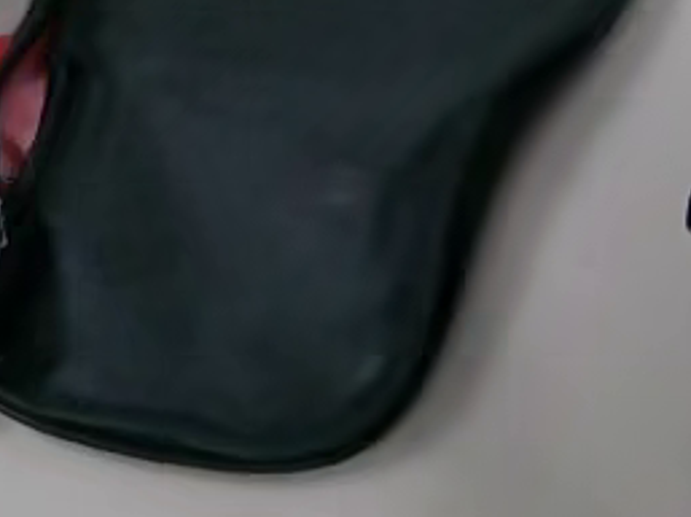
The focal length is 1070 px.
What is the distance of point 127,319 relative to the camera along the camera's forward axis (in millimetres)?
232

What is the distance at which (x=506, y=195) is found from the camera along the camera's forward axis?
244 mm

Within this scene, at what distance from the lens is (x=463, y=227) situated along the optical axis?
236 mm

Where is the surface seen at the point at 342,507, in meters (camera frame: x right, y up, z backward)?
(-0.001, -0.046, -0.204)

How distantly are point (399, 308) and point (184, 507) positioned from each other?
0.059m

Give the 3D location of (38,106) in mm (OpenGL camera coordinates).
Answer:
(-83, 41, -278)

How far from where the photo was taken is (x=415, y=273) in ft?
0.749

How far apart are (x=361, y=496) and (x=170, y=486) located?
0.125 feet

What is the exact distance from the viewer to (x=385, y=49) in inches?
10.63

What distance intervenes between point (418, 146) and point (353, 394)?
6.5 centimetres

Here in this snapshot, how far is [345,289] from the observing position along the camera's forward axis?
0.748 feet

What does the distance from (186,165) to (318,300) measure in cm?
5.4

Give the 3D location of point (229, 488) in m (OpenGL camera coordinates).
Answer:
(-0.023, -0.044, -0.210)

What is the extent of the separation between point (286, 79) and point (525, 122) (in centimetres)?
6.1

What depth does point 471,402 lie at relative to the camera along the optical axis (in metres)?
0.213

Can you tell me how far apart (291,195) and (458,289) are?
0.045 metres

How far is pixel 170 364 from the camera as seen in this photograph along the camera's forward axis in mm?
223

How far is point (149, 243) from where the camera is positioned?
0.244m
